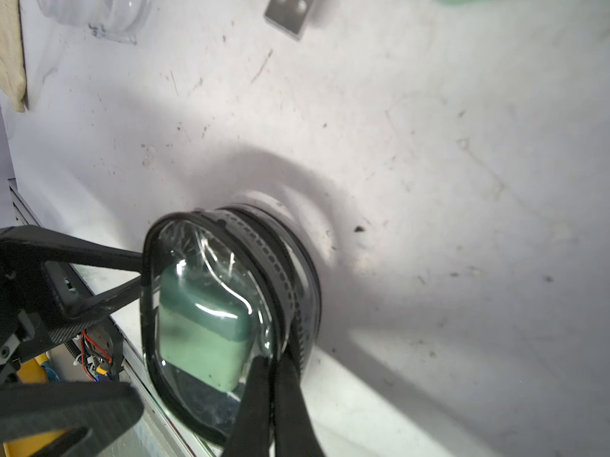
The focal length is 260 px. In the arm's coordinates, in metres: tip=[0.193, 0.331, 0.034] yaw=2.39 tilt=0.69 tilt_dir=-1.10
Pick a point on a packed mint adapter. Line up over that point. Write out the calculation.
Packed mint adapter: at (204, 328)
Going straight down, the gripper lands at: (301, 337)
Offset right in the picture ≈ -0.024 m
Offset up in the picture ≈ 0.011 m
Picture right, in the arm's axes = (cos(yaw), sin(yaw)) = (cos(2.39), sin(2.39)) = (-0.731, 0.683)
Picture up, in the arm's axes = (-sin(yaw), cos(yaw)) = (-0.683, -0.731)
Move = offset right × picture right + offset up × picture up = -0.024 × (-0.731, 0.683) + 0.011 × (-0.683, -0.731) = (0.010, -0.024) m
New position = tip + move = (0.193, 0.331) + (0.010, -0.024) = (0.203, 0.307) m
Length of the move = √(0.010² + (-0.024)²) = 0.026 m
Lined up before moving (within 0.02 m)? 0.026 ≥ 0.02, so no
